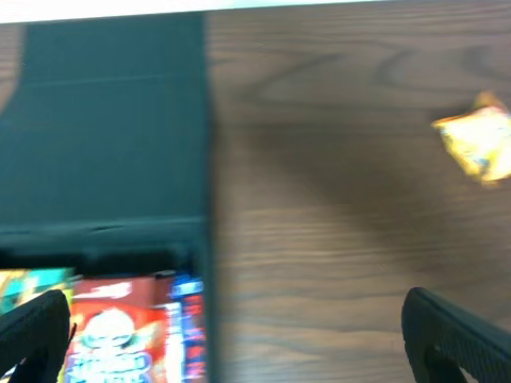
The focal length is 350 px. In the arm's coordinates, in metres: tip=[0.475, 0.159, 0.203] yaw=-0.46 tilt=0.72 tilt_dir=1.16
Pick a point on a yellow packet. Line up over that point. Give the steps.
Yellow packet: at (491, 145)
Going straight down, the gripper lands at: (241, 302)
Error right in the picture ~ 0.220 m
Error up in the picture ~ 0.132 m
Picture right, in the arm's axes = (cos(yaw), sin(yaw)) = (cos(-0.46), sin(-0.46)) = (0.896, -0.444)
Picture up, in the arm's axes = (-sin(yaw), cos(yaw)) = (0.444, 0.896)
Move = error right * picture right + error up * picture up = 0.220 * (0.896, -0.444) + 0.132 * (0.444, 0.896) = (0.256, 0.021) m
Goal = tip + move = (0.475, 0.159) + (0.256, 0.021) = (0.731, 0.180) m
Distance to move = sqrt(0.256**2 + 0.021**2) = 0.257 m
Lined up before the move (within 0.02 m)? 0.257 >= 0.02, so no
